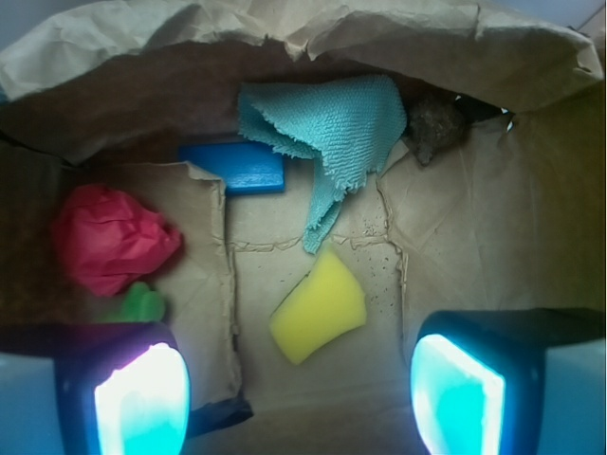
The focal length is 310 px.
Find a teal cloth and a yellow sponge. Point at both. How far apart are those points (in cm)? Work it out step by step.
Teal cloth: pixel (332, 133), depth ≈ 14.5 cm
Yellow sponge: pixel (318, 307), depth ≈ 16.3 cm
Offset in the image plane ≈ 8.6 cm
Depth offset = 16.3 − 14.5 = 1.8 cm
Distance = √(offset in the image plane² + depth offset²) = √(8.6² + 1.8²) = 8.8 cm
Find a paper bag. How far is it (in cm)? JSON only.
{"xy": [493, 238], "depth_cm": 18.3}
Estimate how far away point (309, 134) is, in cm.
14.1
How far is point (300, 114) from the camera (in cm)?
14.4
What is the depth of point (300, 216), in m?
0.196
